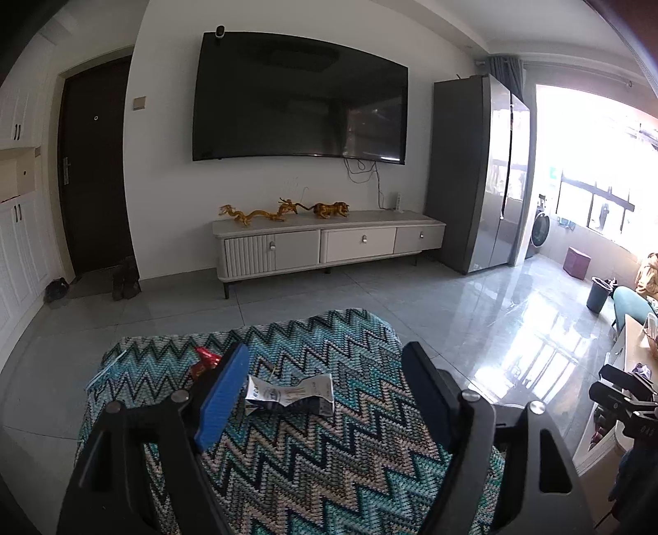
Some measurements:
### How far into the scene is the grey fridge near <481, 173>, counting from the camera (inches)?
Approx. 62.2 in

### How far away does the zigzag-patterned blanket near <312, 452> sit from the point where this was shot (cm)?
Approx. 26.9 cm

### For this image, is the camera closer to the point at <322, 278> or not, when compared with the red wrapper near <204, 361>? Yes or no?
No

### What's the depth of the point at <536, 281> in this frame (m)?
Approx. 1.979 m

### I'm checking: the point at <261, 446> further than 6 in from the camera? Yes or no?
Yes

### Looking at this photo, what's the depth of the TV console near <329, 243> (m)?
Approx. 1.617 m

